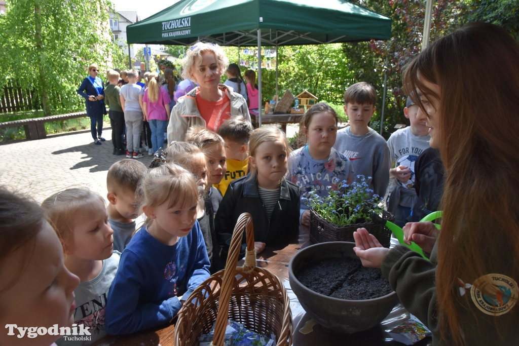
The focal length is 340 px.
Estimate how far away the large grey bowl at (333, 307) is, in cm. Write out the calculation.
Endpoints: (304, 247), (372, 328)
Real size ≈ 31.9 cm
Apparent size = √((372 − 304)² + (328 − 247)²) = 106 px
Distance from the camera = focal length × real size / apparent size = 340 × 31.9 / 106 = 102.3 cm
